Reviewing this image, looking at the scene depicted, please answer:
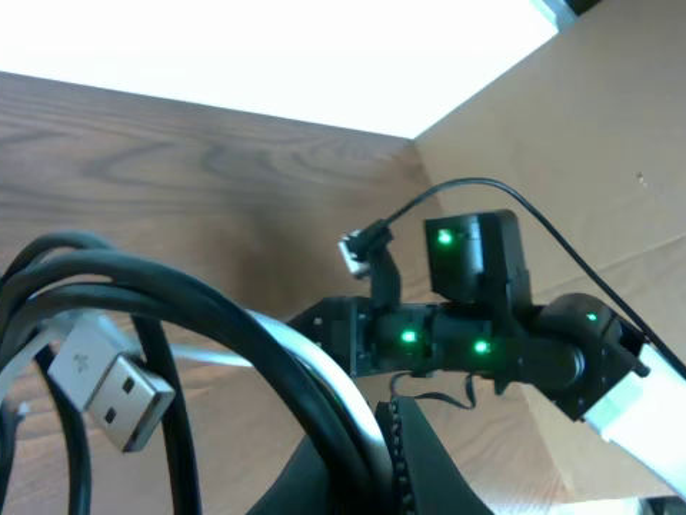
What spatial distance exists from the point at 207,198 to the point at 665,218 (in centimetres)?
71.1

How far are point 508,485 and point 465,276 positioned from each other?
0.60 meters

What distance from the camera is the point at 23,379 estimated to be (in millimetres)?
374

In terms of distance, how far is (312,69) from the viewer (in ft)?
2.12

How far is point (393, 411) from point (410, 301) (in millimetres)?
706

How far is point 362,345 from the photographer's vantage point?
382mm

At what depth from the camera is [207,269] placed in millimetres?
531

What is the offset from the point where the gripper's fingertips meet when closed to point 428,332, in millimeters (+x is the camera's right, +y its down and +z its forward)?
(62, 25, 267)

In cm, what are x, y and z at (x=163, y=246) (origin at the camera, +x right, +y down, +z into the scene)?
(-18.9, -1.1, 50.4)

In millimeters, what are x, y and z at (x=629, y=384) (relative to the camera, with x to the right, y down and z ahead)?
(179, 79, 277)

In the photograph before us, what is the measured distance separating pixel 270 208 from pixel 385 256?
0.27m

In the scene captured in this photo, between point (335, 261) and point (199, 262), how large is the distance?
0.22 m

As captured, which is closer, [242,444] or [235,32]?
[242,444]

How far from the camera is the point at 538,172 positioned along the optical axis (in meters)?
0.85

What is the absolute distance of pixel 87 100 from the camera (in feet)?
1.68

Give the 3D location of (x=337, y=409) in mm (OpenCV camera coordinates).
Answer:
(-1, 25, 77)

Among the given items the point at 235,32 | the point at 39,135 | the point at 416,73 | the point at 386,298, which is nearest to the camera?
the point at 386,298

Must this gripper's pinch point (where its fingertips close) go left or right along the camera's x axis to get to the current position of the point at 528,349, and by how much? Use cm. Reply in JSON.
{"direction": "right", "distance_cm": 11.8}

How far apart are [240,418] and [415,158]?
0.70 m

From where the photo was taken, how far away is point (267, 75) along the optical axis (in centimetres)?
62.4

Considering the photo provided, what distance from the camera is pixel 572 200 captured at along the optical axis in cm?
82.0

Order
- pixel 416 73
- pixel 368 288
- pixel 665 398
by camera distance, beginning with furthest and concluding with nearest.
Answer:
pixel 416 73
pixel 368 288
pixel 665 398

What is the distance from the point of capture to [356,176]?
32.23 inches

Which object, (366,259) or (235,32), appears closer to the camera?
(366,259)

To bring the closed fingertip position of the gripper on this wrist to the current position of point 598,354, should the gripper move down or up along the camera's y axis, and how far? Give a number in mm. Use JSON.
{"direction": "down", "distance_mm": 28}

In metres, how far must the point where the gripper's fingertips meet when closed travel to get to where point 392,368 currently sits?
0.29

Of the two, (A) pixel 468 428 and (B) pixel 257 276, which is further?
(A) pixel 468 428
